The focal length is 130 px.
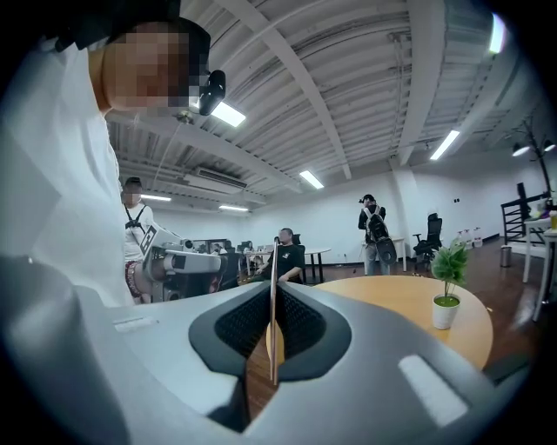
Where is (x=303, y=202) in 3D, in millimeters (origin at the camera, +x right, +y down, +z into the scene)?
(920, -640, 4768)

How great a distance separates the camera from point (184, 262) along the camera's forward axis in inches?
6.79

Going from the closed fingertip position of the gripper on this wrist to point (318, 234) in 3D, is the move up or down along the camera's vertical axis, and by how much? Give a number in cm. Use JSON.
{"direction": "down", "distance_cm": 45.6}

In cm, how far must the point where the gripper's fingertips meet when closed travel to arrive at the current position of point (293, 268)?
174.0

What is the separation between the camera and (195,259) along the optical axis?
0.577 ft

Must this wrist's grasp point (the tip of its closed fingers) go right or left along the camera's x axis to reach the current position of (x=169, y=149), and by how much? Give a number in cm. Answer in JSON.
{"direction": "left", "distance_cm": 214.7}

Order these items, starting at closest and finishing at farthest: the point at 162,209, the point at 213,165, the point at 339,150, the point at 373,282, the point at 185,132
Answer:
the point at 373,282 < the point at 185,132 < the point at 339,150 < the point at 213,165 < the point at 162,209

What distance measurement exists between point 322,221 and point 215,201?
13.981ft

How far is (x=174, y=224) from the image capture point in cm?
420.8

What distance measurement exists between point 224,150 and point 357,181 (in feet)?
12.537

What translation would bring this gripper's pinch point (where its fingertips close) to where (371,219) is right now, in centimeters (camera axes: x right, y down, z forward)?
(147.6, -5.2, 172.6)

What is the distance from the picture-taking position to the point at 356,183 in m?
3.744

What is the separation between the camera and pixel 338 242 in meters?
3.968

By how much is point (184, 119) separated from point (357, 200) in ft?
14.480

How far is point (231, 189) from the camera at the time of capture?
3.652 meters

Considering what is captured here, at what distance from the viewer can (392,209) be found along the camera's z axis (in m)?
3.114

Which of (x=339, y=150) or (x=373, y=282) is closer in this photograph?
(x=373, y=282)

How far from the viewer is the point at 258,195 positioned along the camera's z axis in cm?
533.7

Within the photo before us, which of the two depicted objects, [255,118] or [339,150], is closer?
[255,118]

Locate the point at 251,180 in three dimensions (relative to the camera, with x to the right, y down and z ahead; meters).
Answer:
(-0.860, -1.238, 4.020)

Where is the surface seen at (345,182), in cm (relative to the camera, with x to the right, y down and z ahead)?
(220.6, -122.1, 393.6)

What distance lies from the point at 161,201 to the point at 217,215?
2.378 metres

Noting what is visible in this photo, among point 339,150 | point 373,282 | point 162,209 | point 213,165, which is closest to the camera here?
point 373,282

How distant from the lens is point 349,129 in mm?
2136

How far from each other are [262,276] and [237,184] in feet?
8.523

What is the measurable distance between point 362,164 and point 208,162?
173.24 inches

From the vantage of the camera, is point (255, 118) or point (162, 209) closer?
point (255, 118)
